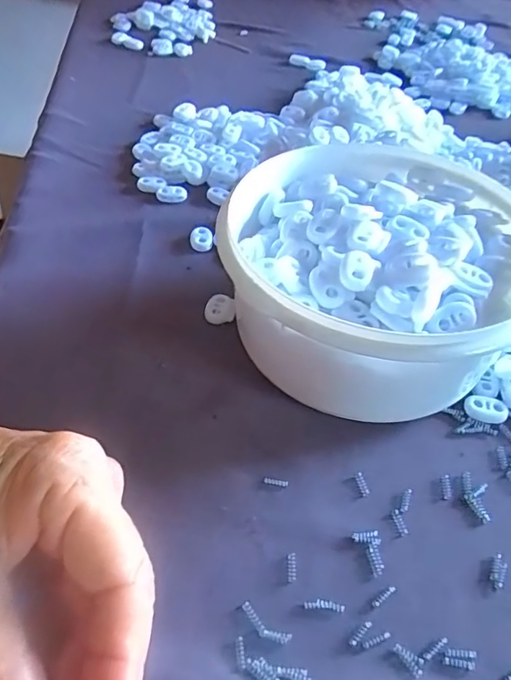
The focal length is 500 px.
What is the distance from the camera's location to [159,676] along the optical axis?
176 millimetres

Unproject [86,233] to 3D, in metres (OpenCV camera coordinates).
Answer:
(-0.118, -0.074, 0.359)

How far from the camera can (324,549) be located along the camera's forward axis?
0.707ft

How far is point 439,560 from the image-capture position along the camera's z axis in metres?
0.213

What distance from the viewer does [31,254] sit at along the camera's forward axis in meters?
0.336

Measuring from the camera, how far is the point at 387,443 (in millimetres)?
252

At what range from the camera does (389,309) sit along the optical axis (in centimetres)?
21.9

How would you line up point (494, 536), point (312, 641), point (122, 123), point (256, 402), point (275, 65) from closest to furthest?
point (312, 641)
point (494, 536)
point (256, 402)
point (122, 123)
point (275, 65)

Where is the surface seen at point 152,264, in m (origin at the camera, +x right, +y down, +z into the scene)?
(-0.069, -0.050, 0.342)

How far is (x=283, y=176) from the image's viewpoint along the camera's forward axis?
29.1 centimetres

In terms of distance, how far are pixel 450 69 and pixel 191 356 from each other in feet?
1.487

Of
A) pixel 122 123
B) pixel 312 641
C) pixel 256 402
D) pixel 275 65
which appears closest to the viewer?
pixel 312 641

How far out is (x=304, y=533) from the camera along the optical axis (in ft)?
0.720

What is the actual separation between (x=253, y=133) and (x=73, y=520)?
1.201ft

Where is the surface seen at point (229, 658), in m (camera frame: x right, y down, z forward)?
(-0.010, 0.120, 0.185)

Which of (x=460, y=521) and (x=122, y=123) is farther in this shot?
(x=122, y=123)

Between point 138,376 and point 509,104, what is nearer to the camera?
point 138,376

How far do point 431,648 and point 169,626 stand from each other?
102 mm

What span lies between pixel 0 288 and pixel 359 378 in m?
0.228

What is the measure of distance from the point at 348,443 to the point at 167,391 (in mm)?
99

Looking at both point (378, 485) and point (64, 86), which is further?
point (64, 86)

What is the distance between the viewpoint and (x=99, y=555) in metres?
0.143

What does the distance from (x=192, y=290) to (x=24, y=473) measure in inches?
7.52
